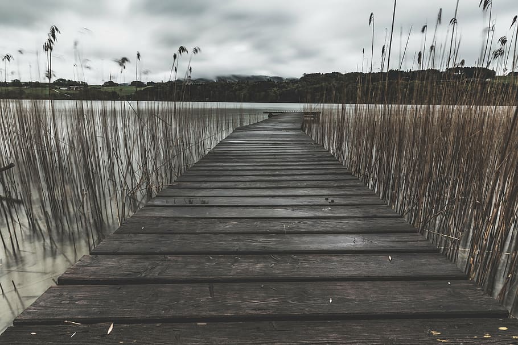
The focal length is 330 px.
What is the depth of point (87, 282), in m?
0.909
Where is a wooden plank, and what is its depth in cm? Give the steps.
Position in the image: (259, 300)
Edge pixels: (17, 318), (495, 300)
Size in pixels = √((495 - 17)² + (318 - 300)²) = 478 px
True size ≈ 120.0 cm
Distance from the camera = focal length × true size / size in pixels = 330 × 120.0 / 478 = 82.8 cm
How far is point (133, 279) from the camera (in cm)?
91.6
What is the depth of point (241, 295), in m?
0.864
